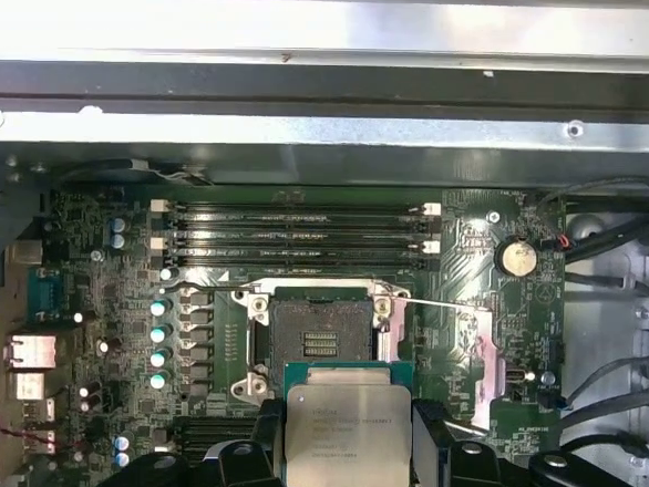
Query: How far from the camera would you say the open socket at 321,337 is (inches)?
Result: It's roughly 9.9 inches from the lens.
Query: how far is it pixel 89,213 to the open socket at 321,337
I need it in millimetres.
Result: I get 153 millimetres.
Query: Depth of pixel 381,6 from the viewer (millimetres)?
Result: Close to 278 millimetres.
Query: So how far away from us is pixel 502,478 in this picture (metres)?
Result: 0.106 metres from the camera.
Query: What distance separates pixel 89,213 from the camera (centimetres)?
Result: Approximately 25.2 centimetres.
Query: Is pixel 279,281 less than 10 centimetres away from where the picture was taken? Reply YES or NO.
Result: NO.
